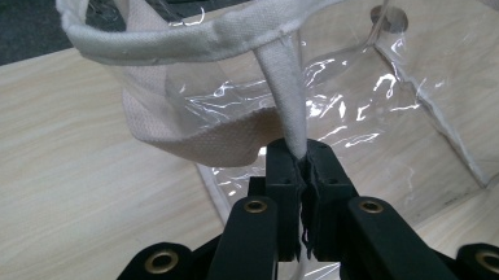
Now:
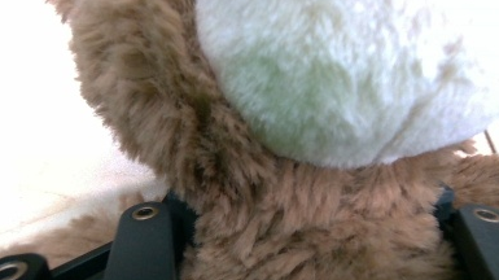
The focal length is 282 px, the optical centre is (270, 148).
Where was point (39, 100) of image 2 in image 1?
out of view
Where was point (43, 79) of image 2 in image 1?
out of view
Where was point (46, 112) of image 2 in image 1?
out of view
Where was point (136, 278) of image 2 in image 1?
on the gripper
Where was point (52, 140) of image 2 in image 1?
out of view
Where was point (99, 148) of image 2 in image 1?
out of view
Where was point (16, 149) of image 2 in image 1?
out of view
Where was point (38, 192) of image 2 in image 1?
out of view
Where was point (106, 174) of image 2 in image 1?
out of view
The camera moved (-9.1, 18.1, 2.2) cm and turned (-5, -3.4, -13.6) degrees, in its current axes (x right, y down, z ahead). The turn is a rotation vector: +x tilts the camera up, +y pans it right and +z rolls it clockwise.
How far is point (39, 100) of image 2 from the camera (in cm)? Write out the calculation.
Same point in image 1: out of view, so can't triangulate
Depth ~ 14.8 cm
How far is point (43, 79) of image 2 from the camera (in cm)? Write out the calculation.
Same point in image 1: out of view, so can't triangulate
Depth ~ 15.2 cm
